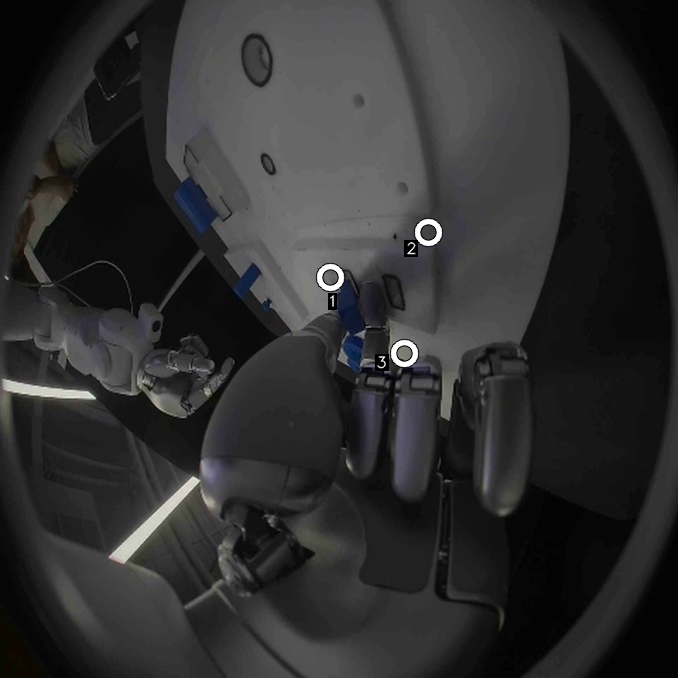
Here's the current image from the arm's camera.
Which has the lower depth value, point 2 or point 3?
point 2
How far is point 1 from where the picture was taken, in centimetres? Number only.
14.1
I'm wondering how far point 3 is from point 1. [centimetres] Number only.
8.5
